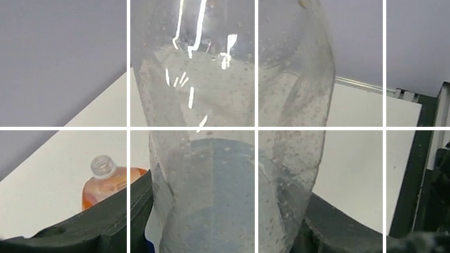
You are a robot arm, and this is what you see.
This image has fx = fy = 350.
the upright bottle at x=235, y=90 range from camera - 7 cm
